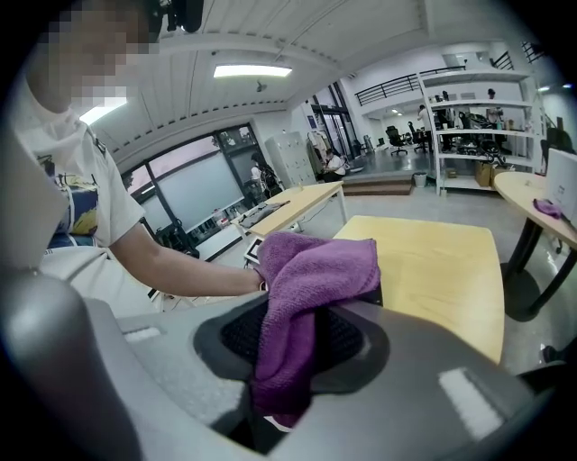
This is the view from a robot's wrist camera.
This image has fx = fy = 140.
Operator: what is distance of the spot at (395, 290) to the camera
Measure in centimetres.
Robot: 28.4 cm
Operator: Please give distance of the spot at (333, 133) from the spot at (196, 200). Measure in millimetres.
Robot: 5265 mm
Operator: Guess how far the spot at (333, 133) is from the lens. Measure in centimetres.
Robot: 468.8 cm
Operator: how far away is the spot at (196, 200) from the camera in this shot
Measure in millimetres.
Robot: 2594 mm
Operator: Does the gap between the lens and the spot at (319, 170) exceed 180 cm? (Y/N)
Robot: Y
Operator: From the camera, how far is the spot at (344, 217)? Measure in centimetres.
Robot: 150.2 cm
